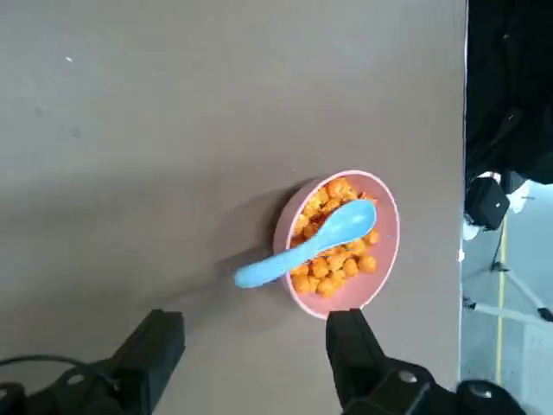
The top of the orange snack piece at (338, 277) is 3.6 cm above the table.
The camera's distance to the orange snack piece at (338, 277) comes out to 32.8 cm.
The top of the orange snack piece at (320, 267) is 3.6 cm above the table.
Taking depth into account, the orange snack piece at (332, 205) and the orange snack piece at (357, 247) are 5.6 cm apart.
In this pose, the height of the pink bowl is 5.8 cm.
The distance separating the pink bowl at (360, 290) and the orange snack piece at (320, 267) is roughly 5.4 cm.
